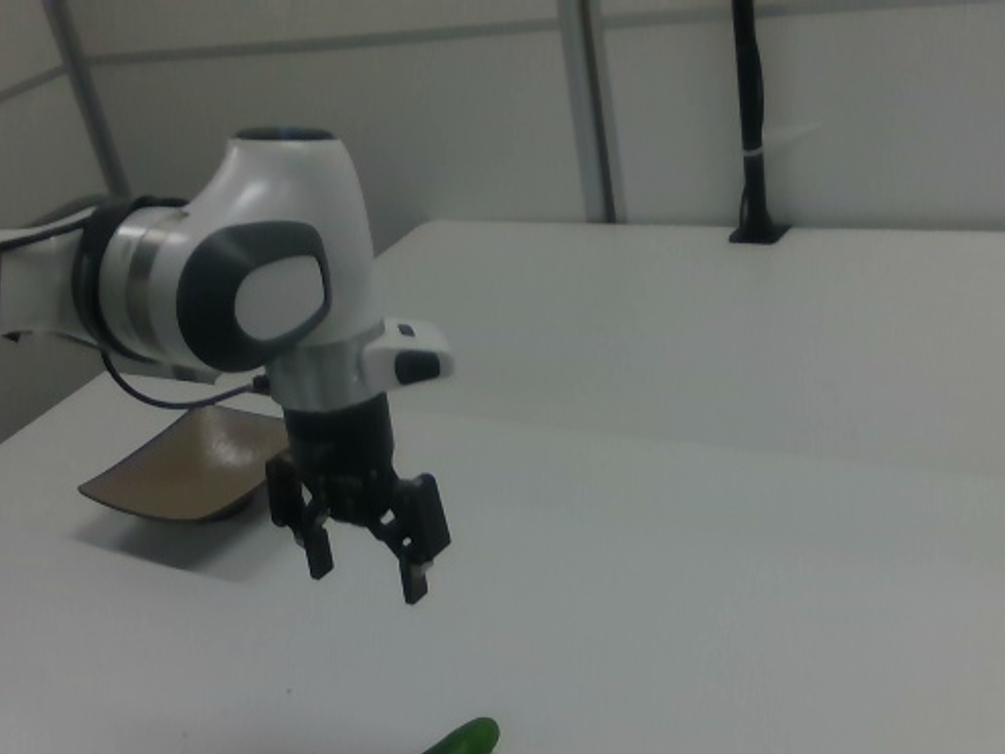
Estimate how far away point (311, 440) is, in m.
0.86
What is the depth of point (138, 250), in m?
0.73
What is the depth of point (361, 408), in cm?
85.8
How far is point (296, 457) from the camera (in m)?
0.87
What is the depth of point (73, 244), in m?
0.76
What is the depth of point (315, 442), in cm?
85.6
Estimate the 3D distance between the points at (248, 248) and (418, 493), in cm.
22.4
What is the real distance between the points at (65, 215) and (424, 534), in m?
0.32
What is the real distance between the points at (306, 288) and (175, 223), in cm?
8.6
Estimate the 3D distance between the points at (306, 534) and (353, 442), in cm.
12.0
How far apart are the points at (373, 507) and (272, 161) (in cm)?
26.0
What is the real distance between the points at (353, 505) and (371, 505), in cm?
1.3
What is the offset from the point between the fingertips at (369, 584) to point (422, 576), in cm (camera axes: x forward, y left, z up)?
-4.0, -4.3, 0.9
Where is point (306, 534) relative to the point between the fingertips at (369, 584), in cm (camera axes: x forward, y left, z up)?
-0.8, 4.7, 4.0
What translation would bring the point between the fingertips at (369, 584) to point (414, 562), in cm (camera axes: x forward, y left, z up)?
-5.0, -3.8, 2.0
